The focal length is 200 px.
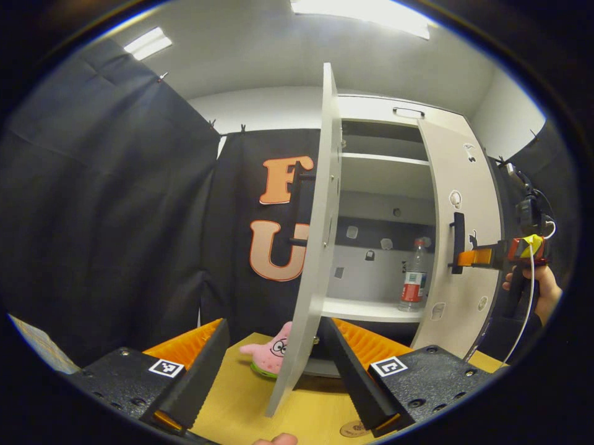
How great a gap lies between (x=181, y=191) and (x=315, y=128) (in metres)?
0.917

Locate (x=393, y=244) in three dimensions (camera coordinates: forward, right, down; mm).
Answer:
(663, 358, 89)

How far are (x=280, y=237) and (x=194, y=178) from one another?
1.829 feet

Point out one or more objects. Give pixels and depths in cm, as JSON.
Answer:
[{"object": "bottle", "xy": [413, 279], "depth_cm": 43.3}, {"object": "cabinet shelf", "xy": [360, 309], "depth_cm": 46.0}]

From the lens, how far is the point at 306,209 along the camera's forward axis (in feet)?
3.108

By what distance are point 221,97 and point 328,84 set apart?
200.9 centimetres

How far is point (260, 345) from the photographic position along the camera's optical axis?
2.066 ft

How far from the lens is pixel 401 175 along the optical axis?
54.7 cm

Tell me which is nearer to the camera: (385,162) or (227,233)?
(385,162)

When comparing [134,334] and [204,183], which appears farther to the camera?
[204,183]

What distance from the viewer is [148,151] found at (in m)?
0.565

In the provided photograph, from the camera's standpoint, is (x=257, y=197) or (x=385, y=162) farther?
(x=257, y=197)

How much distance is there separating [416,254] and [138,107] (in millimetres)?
1096

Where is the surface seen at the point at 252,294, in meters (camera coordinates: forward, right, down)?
(0.942, -0.222, 0.424)

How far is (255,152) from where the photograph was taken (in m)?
1.098

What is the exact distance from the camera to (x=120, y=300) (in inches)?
16.45

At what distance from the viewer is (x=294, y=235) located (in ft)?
3.080

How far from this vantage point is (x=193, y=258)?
852 millimetres
